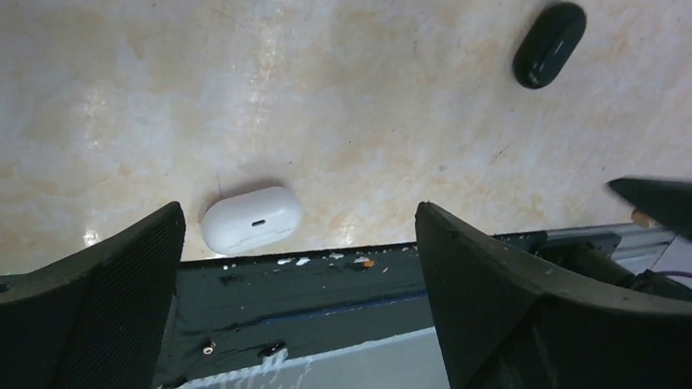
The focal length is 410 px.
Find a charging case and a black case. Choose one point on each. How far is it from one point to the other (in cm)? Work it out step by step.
Charging case: pixel (253, 219), depth ≈ 25.9 cm
Black case: pixel (551, 40), depth ≈ 30.1 cm
Gap in the image plane ≈ 24.8 cm
Depth gap = 30.1 - 25.9 = 4.2 cm
Total distance = sqrt(gap in the image plane^2 + depth gap^2) = sqrt(24.8^2 + 4.2^2) = 25.2 cm
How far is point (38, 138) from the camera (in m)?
0.205
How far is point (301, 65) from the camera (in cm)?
24.7
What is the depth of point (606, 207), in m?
0.526
